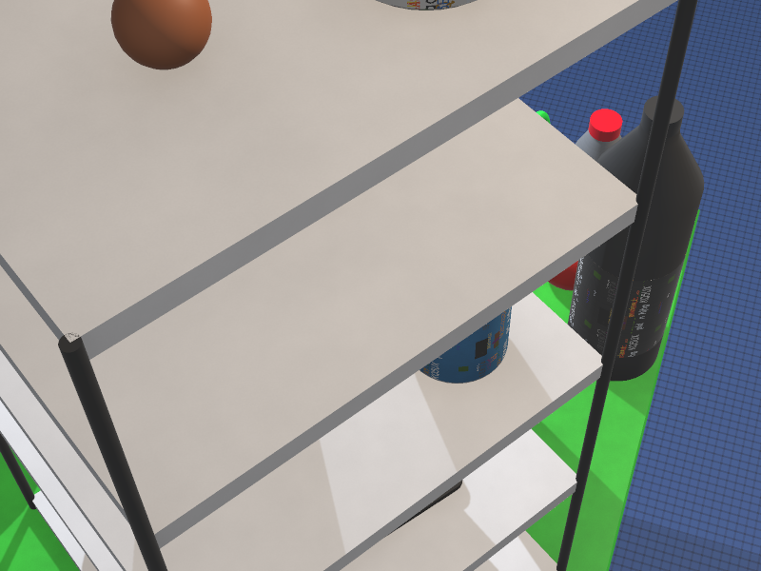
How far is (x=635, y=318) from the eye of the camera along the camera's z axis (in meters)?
1.094

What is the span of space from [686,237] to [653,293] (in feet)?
0.208

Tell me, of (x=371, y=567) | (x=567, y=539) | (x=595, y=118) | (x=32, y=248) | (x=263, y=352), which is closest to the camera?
(x=32, y=248)

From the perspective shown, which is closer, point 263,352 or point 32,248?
point 32,248

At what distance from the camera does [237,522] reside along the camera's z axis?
2.422 ft

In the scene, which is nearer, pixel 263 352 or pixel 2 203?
pixel 2 203

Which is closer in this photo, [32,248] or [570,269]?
[32,248]

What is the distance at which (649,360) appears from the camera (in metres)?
1.165

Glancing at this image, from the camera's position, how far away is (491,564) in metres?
1.053

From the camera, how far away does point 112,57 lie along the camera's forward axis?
1.716 ft

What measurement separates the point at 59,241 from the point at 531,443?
1.795ft

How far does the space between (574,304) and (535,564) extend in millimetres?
238

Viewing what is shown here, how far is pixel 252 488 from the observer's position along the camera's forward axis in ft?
2.465

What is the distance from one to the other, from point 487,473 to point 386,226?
1.050 ft

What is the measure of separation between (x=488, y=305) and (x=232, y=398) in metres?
0.136

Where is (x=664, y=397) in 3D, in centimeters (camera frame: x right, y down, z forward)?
(45.8, 18.0, 204.2)

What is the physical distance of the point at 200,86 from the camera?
1.680 ft

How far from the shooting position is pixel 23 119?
0.503m

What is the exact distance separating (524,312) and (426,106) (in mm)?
342

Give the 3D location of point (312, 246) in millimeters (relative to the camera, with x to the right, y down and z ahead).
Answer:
(-35, -21, 661)

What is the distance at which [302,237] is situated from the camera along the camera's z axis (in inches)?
26.16

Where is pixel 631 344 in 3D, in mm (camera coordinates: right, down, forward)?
(223, 52, 1126)

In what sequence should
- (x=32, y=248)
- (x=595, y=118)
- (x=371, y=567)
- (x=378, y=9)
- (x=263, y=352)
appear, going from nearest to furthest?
(x=32, y=248) < (x=378, y=9) < (x=263, y=352) < (x=371, y=567) < (x=595, y=118)
